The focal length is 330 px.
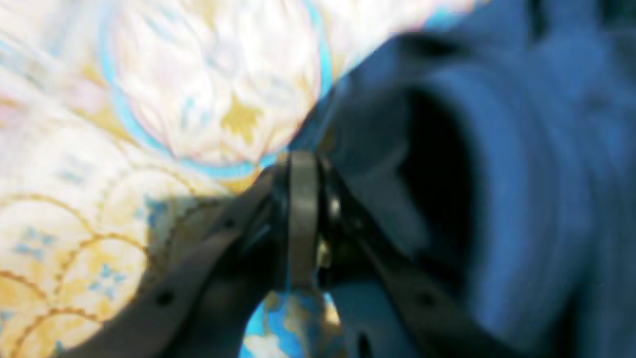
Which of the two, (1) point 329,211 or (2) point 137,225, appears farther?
(2) point 137,225

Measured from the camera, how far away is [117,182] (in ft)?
0.38

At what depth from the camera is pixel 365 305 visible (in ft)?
0.25

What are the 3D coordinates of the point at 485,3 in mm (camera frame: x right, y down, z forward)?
(80, -84, 164)

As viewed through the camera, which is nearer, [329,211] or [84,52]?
[329,211]

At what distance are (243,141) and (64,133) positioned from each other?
6.3cm

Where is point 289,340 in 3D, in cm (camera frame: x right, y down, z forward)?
(-1.2, 6.8, 13.5)

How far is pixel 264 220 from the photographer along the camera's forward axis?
8.8 centimetres

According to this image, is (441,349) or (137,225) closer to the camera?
(441,349)

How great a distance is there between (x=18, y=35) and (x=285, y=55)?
93mm

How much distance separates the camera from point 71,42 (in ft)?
0.37

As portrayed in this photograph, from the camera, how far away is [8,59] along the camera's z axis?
10.7cm

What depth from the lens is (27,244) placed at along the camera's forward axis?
0.11 meters

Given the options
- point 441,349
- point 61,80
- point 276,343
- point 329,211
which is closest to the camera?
point 441,349

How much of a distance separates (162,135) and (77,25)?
47mm

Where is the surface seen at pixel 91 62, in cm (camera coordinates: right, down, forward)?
(-8.1, -4.2, 11.5)

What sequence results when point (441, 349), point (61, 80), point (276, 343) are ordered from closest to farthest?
point (441, 349) → point (61, 80) → point (276, 343)

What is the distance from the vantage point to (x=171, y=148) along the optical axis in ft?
0.40

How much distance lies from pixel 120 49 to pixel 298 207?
9.0 cm

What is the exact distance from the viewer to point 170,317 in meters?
0.06

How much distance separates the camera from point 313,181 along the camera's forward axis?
9.8cm

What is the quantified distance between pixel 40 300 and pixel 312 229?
10.2 centimetres
